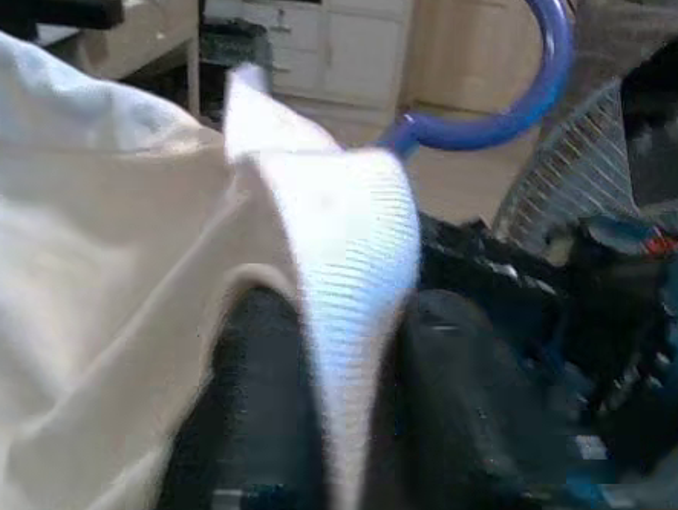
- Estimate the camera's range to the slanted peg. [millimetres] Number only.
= No slanted peg in view
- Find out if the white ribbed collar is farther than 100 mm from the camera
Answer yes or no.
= No
